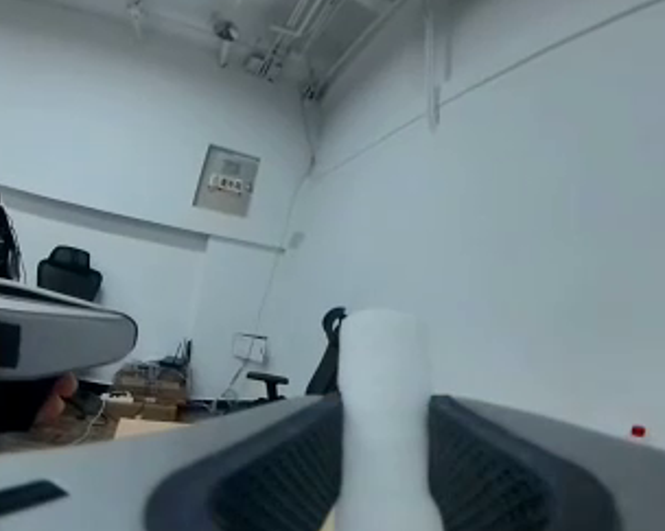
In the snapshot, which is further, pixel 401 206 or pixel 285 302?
pixel 285 302

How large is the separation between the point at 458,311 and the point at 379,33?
7.250 feet

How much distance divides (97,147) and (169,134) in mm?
625

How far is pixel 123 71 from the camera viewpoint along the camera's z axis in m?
2.472

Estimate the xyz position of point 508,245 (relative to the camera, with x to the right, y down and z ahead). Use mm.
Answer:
(585, -59, 998)

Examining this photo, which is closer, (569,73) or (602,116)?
(602,116)

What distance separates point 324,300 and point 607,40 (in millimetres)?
2043

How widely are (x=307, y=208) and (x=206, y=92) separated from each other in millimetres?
1453

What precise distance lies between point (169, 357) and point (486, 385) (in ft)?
8.659

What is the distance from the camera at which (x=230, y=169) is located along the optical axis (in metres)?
2.913

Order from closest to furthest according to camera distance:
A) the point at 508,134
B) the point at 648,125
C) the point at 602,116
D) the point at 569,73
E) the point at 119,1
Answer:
the point at 648,125 < the point at 602,116 < the point at 569,73 < the point at 508,134 < the point at 119,1

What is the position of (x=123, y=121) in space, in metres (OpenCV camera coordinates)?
(-1.841, -1.187, 2.521)

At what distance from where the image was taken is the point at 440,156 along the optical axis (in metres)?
1.408

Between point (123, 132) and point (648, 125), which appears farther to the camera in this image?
point (123, 132)

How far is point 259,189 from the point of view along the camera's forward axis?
3022 mm

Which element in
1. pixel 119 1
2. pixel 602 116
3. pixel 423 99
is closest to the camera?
pixel 602 116

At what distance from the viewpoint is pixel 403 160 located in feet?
5.546

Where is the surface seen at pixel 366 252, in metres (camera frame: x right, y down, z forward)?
(0.190, -0.073, 1.862)

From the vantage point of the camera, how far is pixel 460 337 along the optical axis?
1.135m

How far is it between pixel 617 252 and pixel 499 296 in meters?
0.409

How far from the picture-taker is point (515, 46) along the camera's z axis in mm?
1050

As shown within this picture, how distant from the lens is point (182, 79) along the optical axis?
2.695 metres

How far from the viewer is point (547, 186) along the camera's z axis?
2.891 feet
